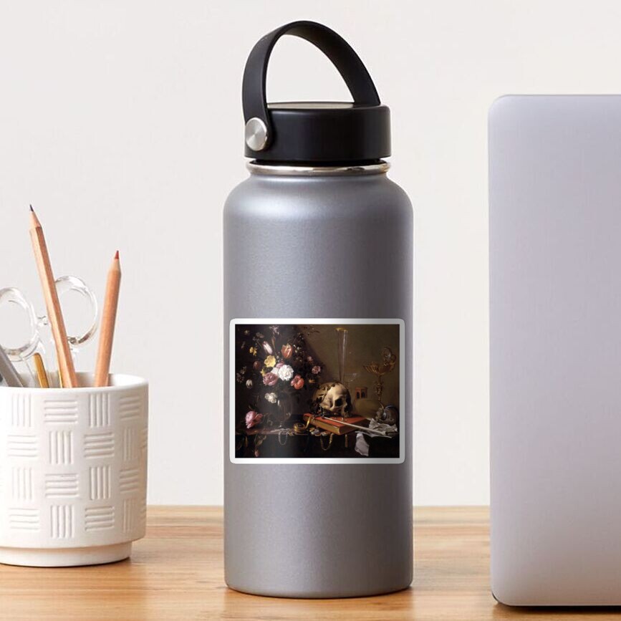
Prompt: Guess how far the pencil at (x=51, y=302) is from the lens. Measure in centimetres.
Response: 96.9 cm

Prompt: Depth of the gray water bottle at (x=319, y=344) from the viewer, in centimetres?
Response: 87.7 cm

Prompt: Tell me the distance from the camera to the black bottle lid. Measure in centimetres.
Response: 87.1 cm

Prompt: In this picture, how far from the camera is the bottle neck ring, in centimetres?
Response: 87.6 cm

Prompt: Distance from the pencil at (x=51, y=302) to the black bottle lid at (x=314, y=117), in centimetres?
Response: 19.0 cm

Prompt: So how far away from us is the point at (x=352, y=526) in this picture, in centimetres?
Response: 88.2 cm

Prompt: Estimate the real-world distance between the point at (x=352, y=526) and the gray water bottle at (x=319, y=344). Measure in centimetres.
Response: 8.9 cm

